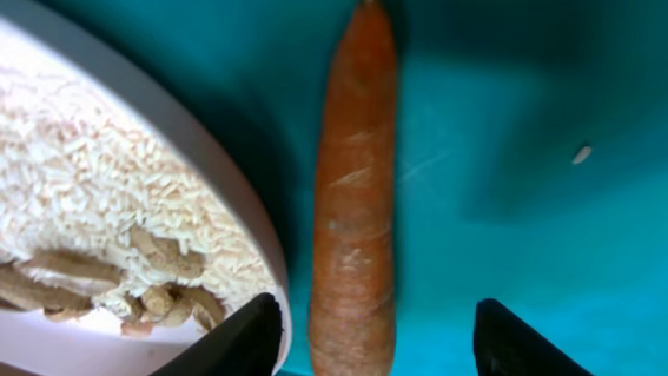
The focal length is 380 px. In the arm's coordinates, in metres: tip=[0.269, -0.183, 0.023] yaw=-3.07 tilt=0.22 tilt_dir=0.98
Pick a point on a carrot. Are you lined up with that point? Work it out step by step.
Carrot: pixel (351, 302)
Spot straight below the gripper: (377, 296)
Error right in the image ~ -0.006 m
Error up in the image ~ -0.002 m
Image right, in the arm's axes = (cos(yaw), sin(yaw)) = (cos(-3.07), sin(-3.07)) = (-0.997, -0.072)
Image up, in the arm's axes = (-sin(yaw), cos(yaw)) = (0.072, -0.997)
Move = error right * image right + error up * image up = -0.006 * (-0.997, -0.072) + (-0.002) * (0.072, -0.997) = (0.006, 0.002) m
Target = tip + move = (0.269, -0.183) + (0.006, 0.002) = (0.275, -0.181) m
Distance to move = sqrt(0.006**2 + 0.002**2) = 0.006 m
Lined up (within 0.02 m)? 0.006 < 0.02, so yes
